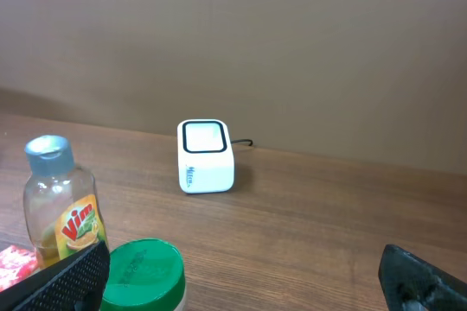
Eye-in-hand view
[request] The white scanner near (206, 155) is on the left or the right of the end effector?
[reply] My answer: left.
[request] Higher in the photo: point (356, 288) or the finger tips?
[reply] In the photo, the finger tips appear higher than point (356, 288).
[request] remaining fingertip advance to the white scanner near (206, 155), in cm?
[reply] It's 33.5 centimeters.
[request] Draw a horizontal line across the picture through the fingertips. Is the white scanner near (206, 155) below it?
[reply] No.
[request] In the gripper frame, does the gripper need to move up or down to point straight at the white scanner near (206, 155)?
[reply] It's down in the gripper's frame.
